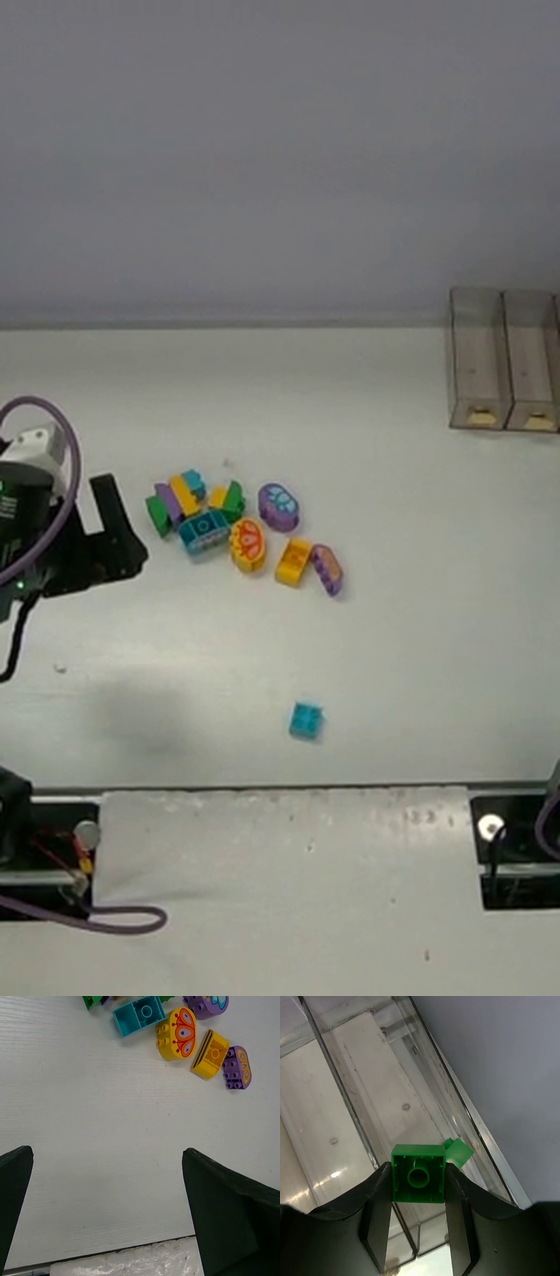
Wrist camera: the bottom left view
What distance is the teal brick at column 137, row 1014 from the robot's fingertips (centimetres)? I'd put it at 20.4 centimetres.
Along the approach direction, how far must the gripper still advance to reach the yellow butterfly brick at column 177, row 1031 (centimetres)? Around 20.4 centimetres forward.
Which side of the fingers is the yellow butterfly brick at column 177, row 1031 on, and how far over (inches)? Should be 3.2 inches to the right.
